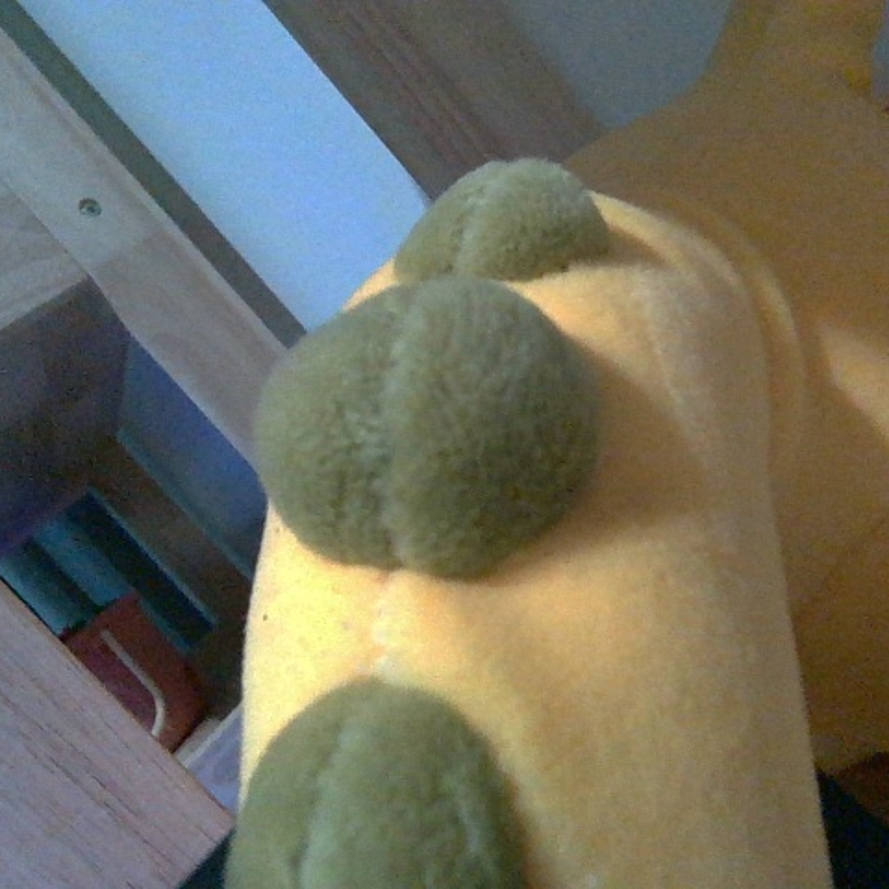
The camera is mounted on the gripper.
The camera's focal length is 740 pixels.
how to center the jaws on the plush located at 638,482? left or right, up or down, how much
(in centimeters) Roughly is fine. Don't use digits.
right one centimetre, up four centimetres

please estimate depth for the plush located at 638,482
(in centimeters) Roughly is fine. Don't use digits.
six centimetres

